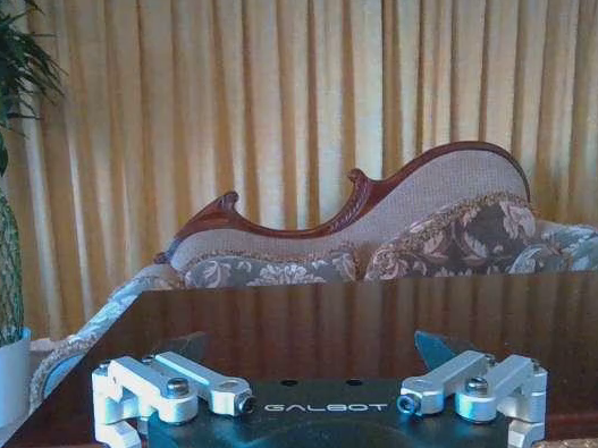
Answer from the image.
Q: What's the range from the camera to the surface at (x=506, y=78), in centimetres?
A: 255.3 centimetres
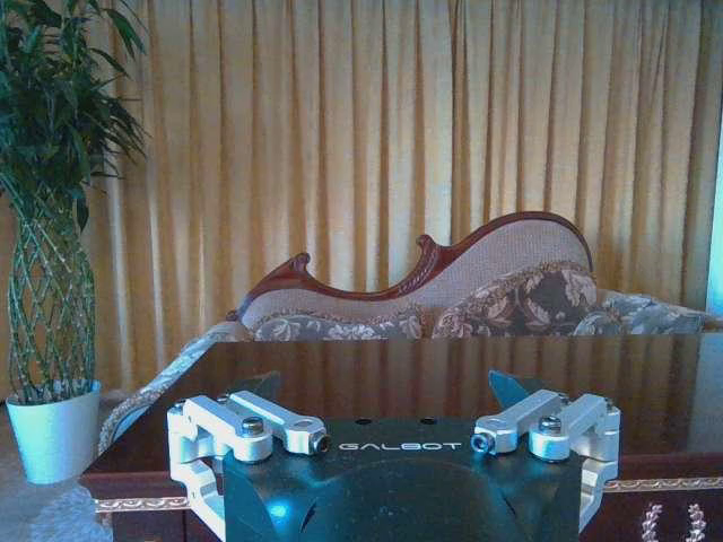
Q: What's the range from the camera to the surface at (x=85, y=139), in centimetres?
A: 171.2 centimetres
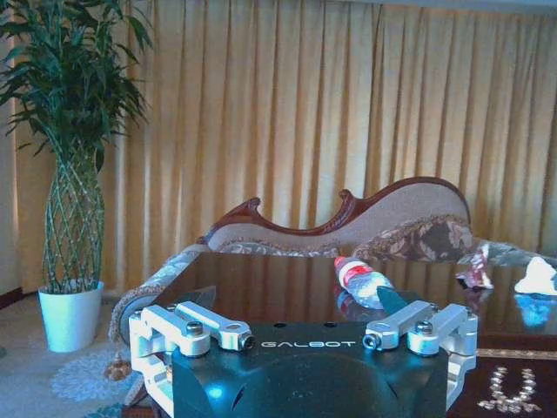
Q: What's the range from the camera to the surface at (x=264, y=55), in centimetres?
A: 254.3 centimetres
